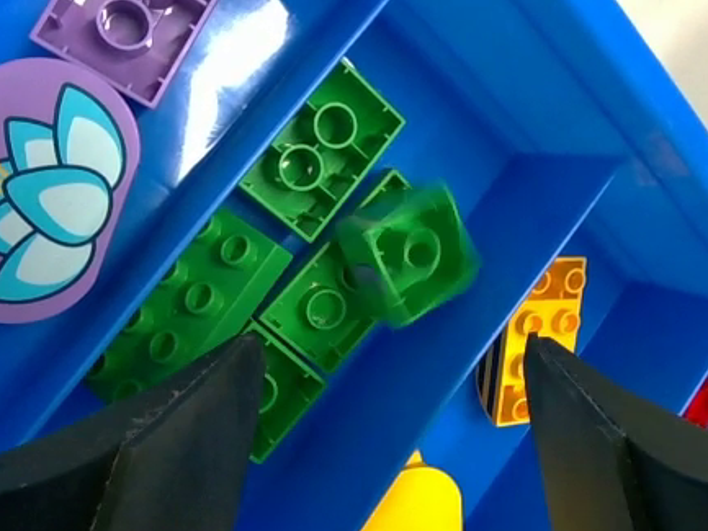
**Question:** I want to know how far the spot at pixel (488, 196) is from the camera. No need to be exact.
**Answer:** 9 inches.

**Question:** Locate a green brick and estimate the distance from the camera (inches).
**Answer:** (411, 252), 8 inches

